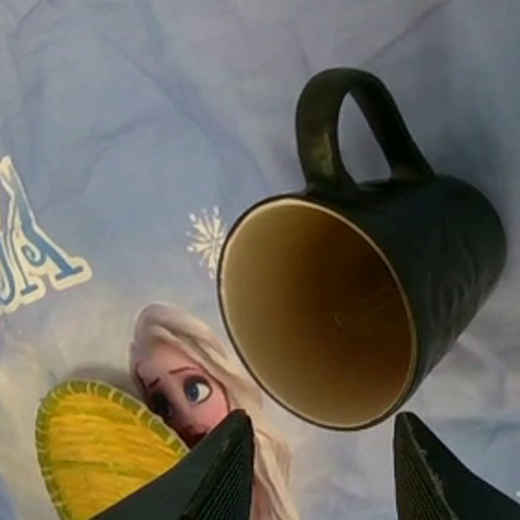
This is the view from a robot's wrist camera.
[request] The round yellow woven plate near 102,445 is fixed in place; which horizontal direction should the mug near 350,284 be shifted to reach it?
[reply] left
[request] To end up at the round yellow woven plate near 102,445, does the mug near 350,284 have to move farther from the camera or closer to it?
[reply] farther
[request] Can you confirm whether the mug near 350,284 is wider than 2.7 centimeters? True or false?
[reply] true
[request] Should the round yellow woven plate near 102,445 go down or up in the frame in order to reach the mug near 350,284?
[reply] up
